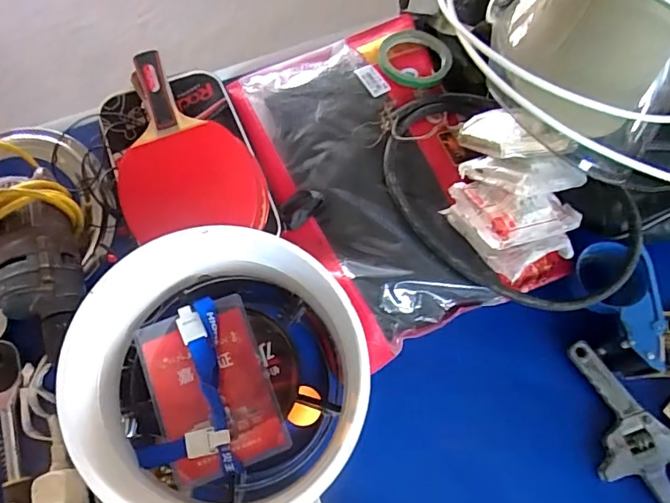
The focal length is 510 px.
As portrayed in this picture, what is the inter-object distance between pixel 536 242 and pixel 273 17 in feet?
4.473

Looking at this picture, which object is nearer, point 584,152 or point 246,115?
point 584,152

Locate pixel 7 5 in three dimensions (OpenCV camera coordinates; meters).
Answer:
(-1.084, -0.811, 1.664)

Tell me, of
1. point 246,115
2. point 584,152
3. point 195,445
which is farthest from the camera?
point 246,115

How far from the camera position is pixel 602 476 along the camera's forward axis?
1.813 ft

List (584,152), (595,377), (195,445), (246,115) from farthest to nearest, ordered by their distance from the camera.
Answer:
(246,115)
(595,377)
(584,152)
(195,445)

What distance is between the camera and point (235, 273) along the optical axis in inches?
18.36

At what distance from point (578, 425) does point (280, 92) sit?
53.2cm

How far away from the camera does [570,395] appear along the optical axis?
592 mm

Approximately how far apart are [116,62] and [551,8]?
1.496m

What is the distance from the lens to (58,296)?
1.623 feet

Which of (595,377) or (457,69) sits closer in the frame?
(595,377)

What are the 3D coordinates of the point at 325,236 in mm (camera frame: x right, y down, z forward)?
(-11, -17, 588)

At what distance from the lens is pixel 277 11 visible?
161.6cm

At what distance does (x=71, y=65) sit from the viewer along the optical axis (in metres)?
1.652

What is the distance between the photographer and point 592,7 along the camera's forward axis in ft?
1.729

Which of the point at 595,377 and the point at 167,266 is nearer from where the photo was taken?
the point at 167,266

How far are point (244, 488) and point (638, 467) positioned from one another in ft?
1.361

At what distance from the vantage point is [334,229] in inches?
23.21

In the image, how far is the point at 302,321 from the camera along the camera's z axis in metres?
0.566

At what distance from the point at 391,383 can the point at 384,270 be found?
135 millimetres

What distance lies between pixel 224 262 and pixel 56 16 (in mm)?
1661

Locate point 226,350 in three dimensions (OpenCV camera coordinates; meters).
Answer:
(-0.093, 0.084, 0.429)
